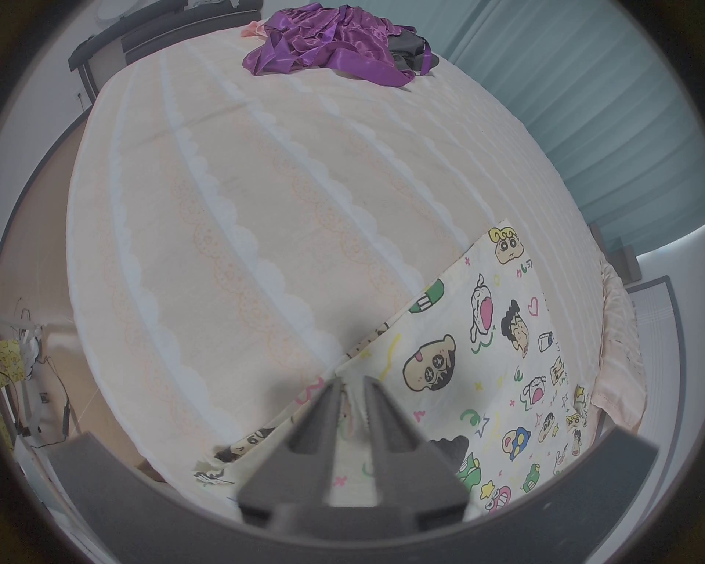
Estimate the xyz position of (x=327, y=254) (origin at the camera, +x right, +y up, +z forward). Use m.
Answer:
(-0.016, 0.018, 0.124)

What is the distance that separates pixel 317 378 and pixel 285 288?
0.06 metres

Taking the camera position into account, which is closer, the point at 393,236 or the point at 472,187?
the point at 393,236

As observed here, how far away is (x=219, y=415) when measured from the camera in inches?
3.20

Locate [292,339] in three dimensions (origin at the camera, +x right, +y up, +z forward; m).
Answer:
(-0.034, -0.033, 0.106)

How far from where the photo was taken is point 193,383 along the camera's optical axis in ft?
0.27

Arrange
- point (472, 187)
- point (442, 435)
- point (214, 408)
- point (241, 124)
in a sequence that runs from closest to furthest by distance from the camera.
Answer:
1. point (214, 408)
2. point (442, 435)
3. point (241, 124)
4. point (472, 187)

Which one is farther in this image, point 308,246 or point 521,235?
point 521,235

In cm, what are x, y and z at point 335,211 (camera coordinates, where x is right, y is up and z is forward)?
(-1.1, 5.1, 13.3)

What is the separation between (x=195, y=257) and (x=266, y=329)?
0.07 metres

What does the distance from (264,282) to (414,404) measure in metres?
0.12

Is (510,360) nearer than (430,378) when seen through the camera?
No

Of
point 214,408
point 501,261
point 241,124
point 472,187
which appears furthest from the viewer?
point 472,187

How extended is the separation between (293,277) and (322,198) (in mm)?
63

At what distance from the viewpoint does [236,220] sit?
113 millimetres

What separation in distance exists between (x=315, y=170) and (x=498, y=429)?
0.29 metres

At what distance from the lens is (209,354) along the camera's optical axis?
89 mm

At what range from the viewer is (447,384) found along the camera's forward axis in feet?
0.39

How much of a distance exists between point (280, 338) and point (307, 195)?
0.328 ft

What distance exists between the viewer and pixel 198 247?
10.1cm

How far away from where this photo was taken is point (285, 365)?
0.10m

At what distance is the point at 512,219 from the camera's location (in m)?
0.20

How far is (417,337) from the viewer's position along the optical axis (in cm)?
12.1
